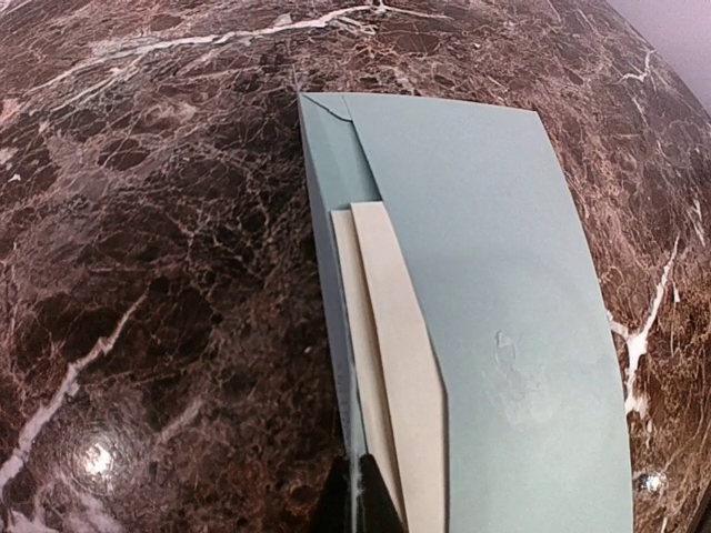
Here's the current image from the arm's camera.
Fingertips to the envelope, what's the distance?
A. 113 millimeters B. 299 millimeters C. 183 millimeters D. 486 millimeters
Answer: A. 113 millimeters
